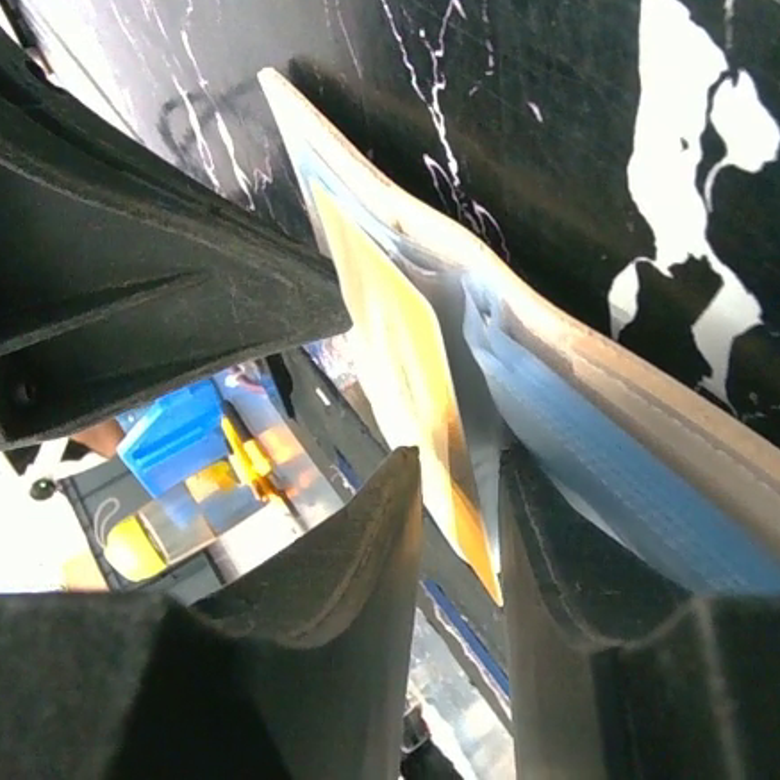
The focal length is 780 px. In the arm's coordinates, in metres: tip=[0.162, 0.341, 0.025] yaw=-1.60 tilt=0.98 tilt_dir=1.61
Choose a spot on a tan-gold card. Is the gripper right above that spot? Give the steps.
Tan-gold card: at (397, 352)
Where the gripper would land: (457, 458)
Offset right in the picture ≈ -0.019 m
Offset up in the picture ≈ 0.012 m
Picture right, in the arm's axes = (cos(yaw), sin(yaw)) = (cos(-1.60), sin(-1.60)) = (-0.029, -1.000)
Picture up, in the arm's axes = (-sin(yaw), cos(yaw)) = (1.000, -0.029)
Move = offset right * picture right + offset up * picture up = -0.019 * (-0.029, -1.000) + 0.012 * (1.000, -0.029) = (0.013, 0.019) m
New position = tip + move = (0.162, 0.341) + (0.013, 0.019) = (0.175, 0.360) m
Length of the move = sqrt(0.013^2 + 0.019^2) = 0.023 m
Lined up (within 0.02 m)? 0.023 >= 0.02, so no
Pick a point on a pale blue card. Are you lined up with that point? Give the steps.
Pale blue card: at (602, 459)
Where the gripper would land: (457, 458)
Offset right in the picture ≈ 0.031 m
Offset up in the picture ≈ 0.041 m
Picture right, in the arm's axes = (cos(yaw), sin(yaw)) = (cos(-1.60), sin(-1.60)) = (-0.029, -1.000)
Picture up, in the arm's axes = (-sin(yaw), cos(yaw)) = (1.000, -0.029)
Move = offset right * picture right + offset up * picture up = 0.031 * (-0.029, -1.000) + 0.041 * (1.000, -0.029) = (0.040, -0.032) m
New position = tip + move = (0.162, 0.341) + (0.040, -0.032) = (0.202, 0.309) m
Length of the move = sqrt(0.040^2 + (-0.032)^2) = 0.051 m
Lined up (within 0.02 m)? 0.051 >= 0.02, so no
